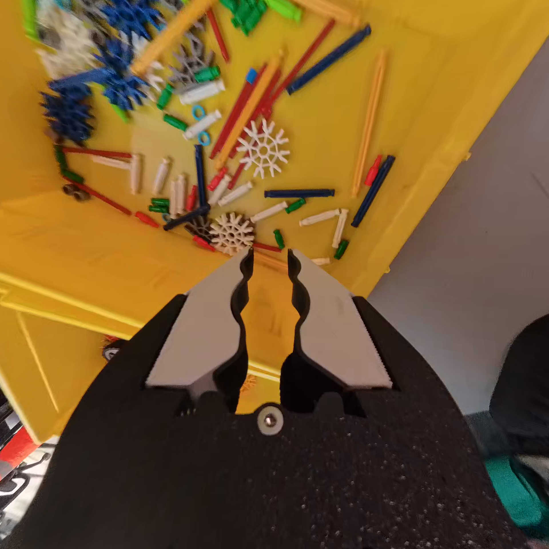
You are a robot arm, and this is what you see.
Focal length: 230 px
Question: If you stretched a string from pixel (536,480) straight to pixel (161,230), how long would it be?
Answer: The distance of pixel (536,480) from pixel (161,230) is about 2.148 m.

Question: Give me the range from the camera to pixel (79,37).
Answer: From the lens, pixel (79,37) is about 0.152 m away.

Question: Which sits in front relative to the camera, pixel (401,95) or pixel (536,480)?
Answer: Depth-wise, of pixel (401,95) and pixel (536,480), the nearer is pixel (401,95).

Question: How far off is pixel (133,74) from whoever took this picture?
Answer: Pixel (133,74) lies at roughly 0.154 m from the camera.

Question: Which one is farther, camera-wise: pixel (444,81) or pixel (210,278)?
Answer: When pixel (444,81) and pixel (210,278) are compared by camera distance, the farther is pixel (444,81).

Question: Depth estimate for pixel (161,230), please.
Answer: The depth of pixel (161,230) is 0.215 m.

Question: Between pixel (133,74) and pixel (210,278), how far is it?
Answer: The 3D distance between pixel (210,278) and pixel (133,74) comes to 0.158 m.

